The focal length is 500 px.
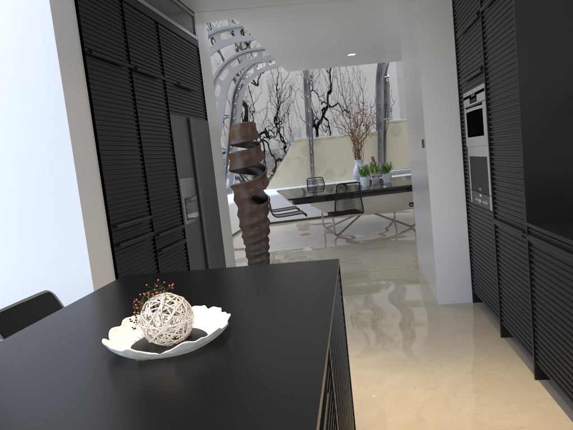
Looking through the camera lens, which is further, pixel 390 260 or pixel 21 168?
pixel 390 260

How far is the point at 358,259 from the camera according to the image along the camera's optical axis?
615cm

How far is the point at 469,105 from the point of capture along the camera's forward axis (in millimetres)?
3518

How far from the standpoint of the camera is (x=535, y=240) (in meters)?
2.42

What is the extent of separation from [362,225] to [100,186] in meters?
6.45

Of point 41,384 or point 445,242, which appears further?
point 445,242

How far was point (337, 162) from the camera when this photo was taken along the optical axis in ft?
35.9

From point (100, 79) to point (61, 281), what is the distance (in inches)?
49.9

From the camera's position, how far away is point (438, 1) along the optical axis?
3812mm

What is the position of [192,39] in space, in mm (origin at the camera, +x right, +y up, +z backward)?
(-933, 1746, -4938)

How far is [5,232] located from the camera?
2.89 metres

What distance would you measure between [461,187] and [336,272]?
2.41m

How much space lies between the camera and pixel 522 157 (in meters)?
2.53

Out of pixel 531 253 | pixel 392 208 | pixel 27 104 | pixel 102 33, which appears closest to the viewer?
pixel 531 253

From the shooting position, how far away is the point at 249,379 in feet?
3.43

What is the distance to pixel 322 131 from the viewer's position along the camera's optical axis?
10712 mm

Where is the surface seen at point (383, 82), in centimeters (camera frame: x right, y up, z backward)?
(197, 272, -1014)

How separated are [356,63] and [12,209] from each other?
7216 millimetres

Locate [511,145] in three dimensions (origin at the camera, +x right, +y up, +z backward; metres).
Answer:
(1.23, 0.38, -2.70)

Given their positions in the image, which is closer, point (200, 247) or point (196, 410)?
point (196, 410)

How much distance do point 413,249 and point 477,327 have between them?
114 inches

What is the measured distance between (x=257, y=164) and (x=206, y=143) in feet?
4.70

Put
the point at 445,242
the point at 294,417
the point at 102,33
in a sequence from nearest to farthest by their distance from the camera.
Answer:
the point at 294,417
the point at 102,33
the point at 445,242
